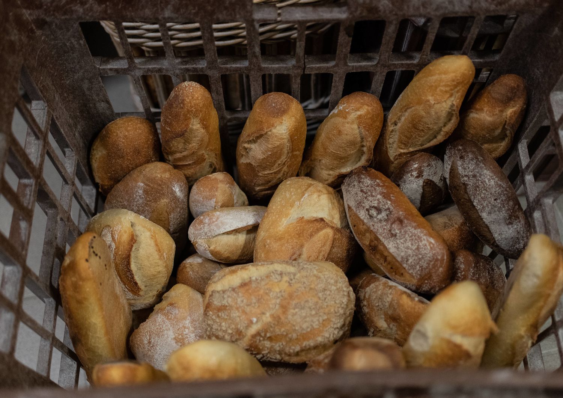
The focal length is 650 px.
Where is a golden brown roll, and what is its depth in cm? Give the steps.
Location: (270, 144)
Opposite edges: (254, 197), (286, 94)
Apparent span = sqrt((286 - 254)**2 + (197 - 94)**2) = 108 px
Real span ~ 10.6 cm
Depth = focal length * real span / apparent span = 650 * 10.6 / 108 = 63.8 cm
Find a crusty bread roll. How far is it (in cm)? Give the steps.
Location: (280, 308)
Opposite edges: (203, 306), (352, 308)
Apparent span = sqrt((352 - 203)**2 + (308 - 306)**2) = 149 px
Real span ~ 12.5 cm
Depth = focal length * real span / apparent span = 650 * 12.5 / 149 = 54.5 cm
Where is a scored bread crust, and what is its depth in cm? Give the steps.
Location: (93, 303)
Opposite edges: (82, 234), (103, 361)
Apparent span = sqrt((103 - 82)**2 + (361 - 234)**2) = 129 px
Real span ~ 10.8 cm
Depth = focal length * real span / apparent span = 650 * 10.8 / 129 = 54.4 cm
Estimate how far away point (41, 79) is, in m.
0.58
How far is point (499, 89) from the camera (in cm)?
61.5
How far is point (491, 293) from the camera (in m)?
0.58
